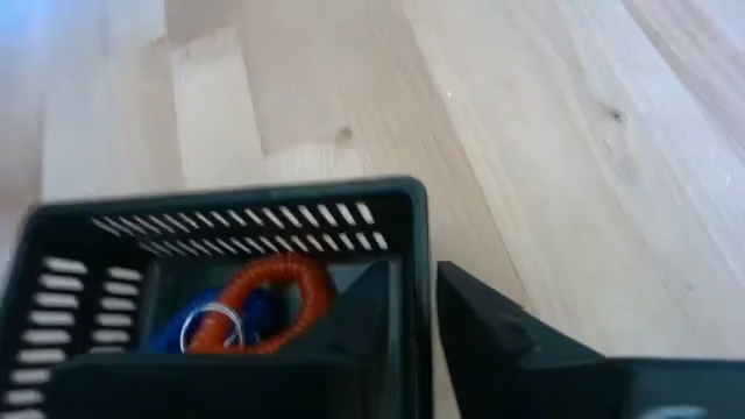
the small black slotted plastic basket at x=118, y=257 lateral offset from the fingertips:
12.5 cm left.
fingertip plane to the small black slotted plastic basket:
5.2 cm.
